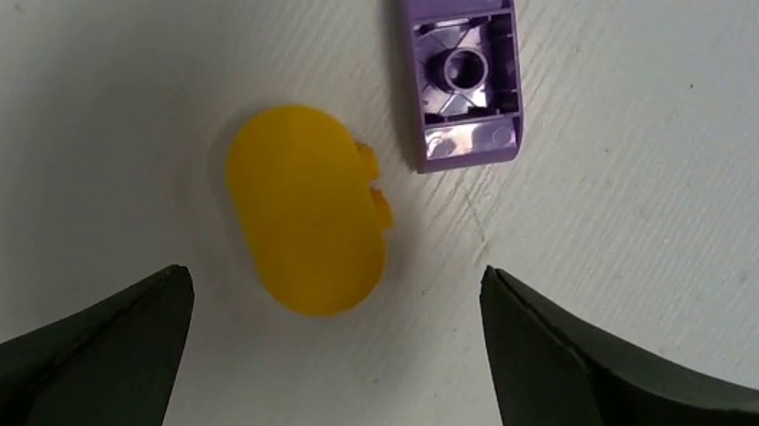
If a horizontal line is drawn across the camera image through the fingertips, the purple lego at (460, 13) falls above it.
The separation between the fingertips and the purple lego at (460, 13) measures 85 millimeters.
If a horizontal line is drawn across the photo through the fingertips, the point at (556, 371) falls below it.
